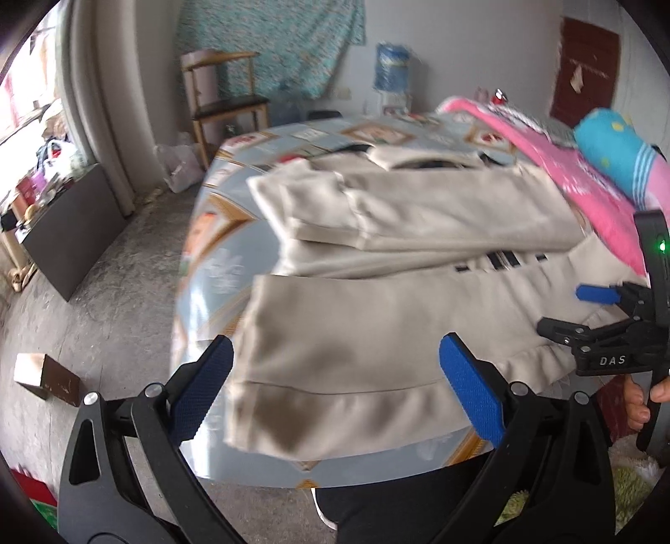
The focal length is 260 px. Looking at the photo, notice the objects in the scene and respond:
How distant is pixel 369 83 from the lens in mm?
1633

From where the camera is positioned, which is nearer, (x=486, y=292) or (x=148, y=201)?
(x=486, y=292)

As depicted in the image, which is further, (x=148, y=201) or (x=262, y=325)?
(x=148, y=201)

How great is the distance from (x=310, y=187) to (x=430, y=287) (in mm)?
177

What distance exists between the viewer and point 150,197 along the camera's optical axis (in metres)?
1.21

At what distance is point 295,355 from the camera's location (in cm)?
15.5

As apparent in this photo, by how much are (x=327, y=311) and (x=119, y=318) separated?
3.198ft

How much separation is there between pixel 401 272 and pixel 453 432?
0.14m

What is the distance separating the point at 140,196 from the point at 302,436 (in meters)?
1.74

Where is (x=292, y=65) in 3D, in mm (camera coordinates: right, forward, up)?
(-324, 1428, 1465)

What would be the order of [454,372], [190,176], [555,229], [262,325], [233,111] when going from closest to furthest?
[454,372] < [262,325] < [555,229] < [233,111] < [190,176]

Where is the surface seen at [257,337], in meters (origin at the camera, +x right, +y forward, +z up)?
(-0.052, 0.157, -0.046)

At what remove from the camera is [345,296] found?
7.47 inches

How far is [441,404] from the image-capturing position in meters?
0.14

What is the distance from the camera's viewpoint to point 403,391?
5.71 inches

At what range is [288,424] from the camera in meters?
0.12

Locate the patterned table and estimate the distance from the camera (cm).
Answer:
(226, 260), 24.0 cm

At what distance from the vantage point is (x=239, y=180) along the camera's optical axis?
350 mm
